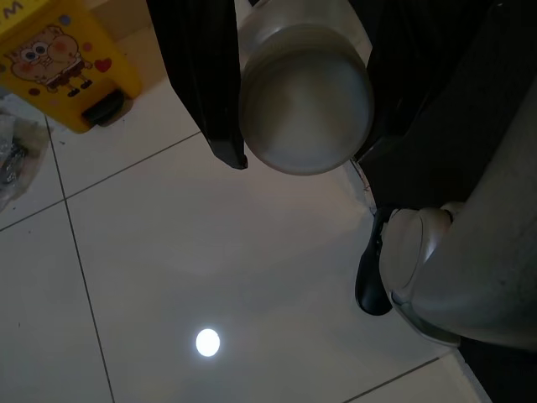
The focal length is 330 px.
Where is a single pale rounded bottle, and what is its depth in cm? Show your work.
Position in the image: (305, 105)
Opposite edges: (241, 88), (371, 86)
Span in pixels = √((371 − 241)² + (88 − 86)²) = 130 px
Actual span ≈ 3.2 cm
Depth = focal length × actual span / span in pixels = 330 × 3.2 / 130 = 8.1 cm
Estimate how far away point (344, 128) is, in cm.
8.6
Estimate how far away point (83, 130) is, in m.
0.705
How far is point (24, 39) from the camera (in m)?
0.476
